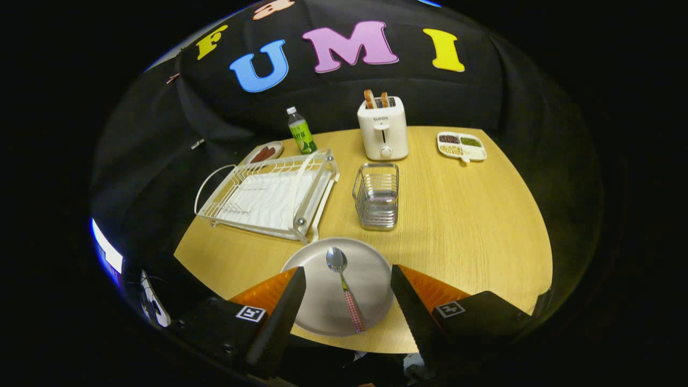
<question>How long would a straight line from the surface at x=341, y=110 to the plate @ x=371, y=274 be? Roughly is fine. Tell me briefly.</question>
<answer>Estimated: 28 inches.</answer>
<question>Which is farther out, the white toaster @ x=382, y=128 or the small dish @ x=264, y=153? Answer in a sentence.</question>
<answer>It's the small dish.</answer>
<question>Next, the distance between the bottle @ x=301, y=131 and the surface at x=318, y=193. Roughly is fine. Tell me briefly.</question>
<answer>roughly 10 inches</answer>
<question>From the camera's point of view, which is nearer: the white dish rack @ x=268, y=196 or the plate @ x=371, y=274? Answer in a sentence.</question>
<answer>The plate is closer to the camera.</answer>
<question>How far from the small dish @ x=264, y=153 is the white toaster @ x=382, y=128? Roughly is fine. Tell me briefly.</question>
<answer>~21 inches</answer>
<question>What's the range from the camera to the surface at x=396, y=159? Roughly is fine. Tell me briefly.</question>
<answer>Approximately 18 inches.</answer>
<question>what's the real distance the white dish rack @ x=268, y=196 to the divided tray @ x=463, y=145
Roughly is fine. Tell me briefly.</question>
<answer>Somewhere around 23 inches.</answer>
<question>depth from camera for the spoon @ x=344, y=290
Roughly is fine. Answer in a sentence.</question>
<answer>Its depth is about 9 inches.</answer>
